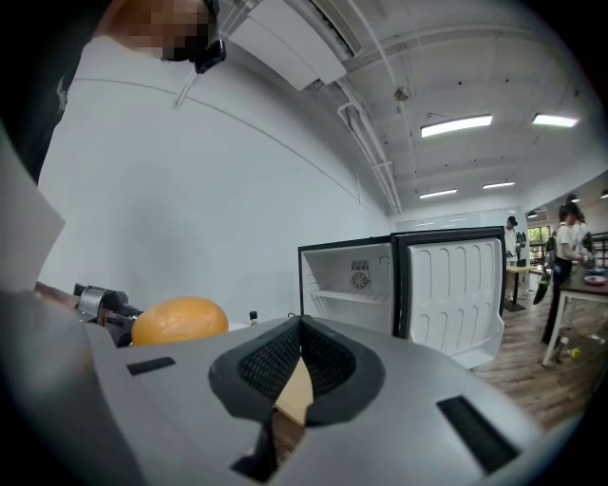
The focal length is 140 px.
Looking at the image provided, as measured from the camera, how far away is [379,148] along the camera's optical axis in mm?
1743

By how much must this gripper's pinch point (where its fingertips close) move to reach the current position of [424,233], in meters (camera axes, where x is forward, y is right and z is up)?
(0.191, 0.306, 0.075)

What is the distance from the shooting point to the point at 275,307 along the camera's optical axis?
82.9cm

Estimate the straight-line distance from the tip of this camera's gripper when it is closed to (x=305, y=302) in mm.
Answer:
532

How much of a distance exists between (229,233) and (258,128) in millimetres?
774

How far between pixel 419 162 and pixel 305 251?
420.4 cm

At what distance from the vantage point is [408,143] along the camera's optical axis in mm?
2328

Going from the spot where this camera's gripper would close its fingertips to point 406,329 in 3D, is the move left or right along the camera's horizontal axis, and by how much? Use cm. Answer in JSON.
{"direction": "right", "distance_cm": 26.2}

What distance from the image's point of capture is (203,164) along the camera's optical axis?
56.4cm

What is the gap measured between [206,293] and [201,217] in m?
0.342

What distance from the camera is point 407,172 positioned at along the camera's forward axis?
3.288m

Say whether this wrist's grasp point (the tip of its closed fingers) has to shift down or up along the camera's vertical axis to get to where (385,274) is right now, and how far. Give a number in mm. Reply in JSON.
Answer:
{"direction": "down", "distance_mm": 81}

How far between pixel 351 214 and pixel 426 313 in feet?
5.761

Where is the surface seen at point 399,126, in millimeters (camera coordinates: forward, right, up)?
(1953, 1780, 2183)

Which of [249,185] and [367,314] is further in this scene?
[249,185]

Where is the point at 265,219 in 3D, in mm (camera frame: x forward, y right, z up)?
(837, -235, 139)

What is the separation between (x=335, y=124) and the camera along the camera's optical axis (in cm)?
188.3

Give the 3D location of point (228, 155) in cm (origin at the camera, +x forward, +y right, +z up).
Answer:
(66.5, -42.0, 48.4)

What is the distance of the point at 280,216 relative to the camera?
0.932 metres

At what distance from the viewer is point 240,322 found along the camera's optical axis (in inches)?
25.41

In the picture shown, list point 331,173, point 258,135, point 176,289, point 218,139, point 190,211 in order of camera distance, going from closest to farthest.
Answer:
point 176,289, point 190,211, point 218,139, point 258,135, point 331,173

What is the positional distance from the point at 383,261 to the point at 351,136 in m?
2.568

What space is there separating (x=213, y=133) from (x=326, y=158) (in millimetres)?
1244

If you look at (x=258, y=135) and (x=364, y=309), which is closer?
(x=364, y=309)

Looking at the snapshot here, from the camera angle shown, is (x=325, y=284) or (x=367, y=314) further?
(x=325, y=284)

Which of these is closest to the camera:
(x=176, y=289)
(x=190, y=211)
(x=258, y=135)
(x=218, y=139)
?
(x=176, y=289)

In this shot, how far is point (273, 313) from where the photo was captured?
80.6cm
